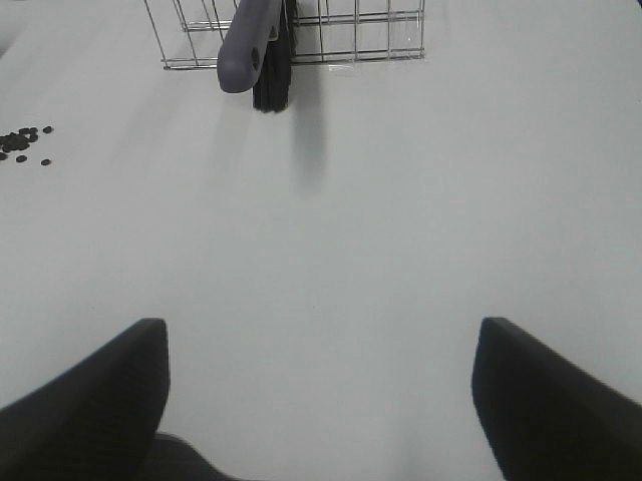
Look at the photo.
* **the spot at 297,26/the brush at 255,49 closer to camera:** The brush at 255,49.
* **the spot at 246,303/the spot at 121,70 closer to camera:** The spot at 246,303.
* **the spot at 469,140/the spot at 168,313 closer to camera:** The spot at 168,313.
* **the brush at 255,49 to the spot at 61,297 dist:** 245 mm.
